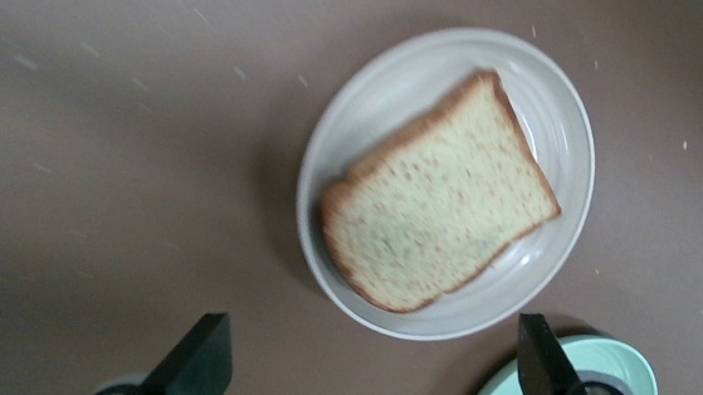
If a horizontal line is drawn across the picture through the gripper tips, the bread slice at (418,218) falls above it.
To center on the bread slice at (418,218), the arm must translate right.
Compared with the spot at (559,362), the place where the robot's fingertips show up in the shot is higher.
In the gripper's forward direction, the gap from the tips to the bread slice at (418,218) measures 0.13m.
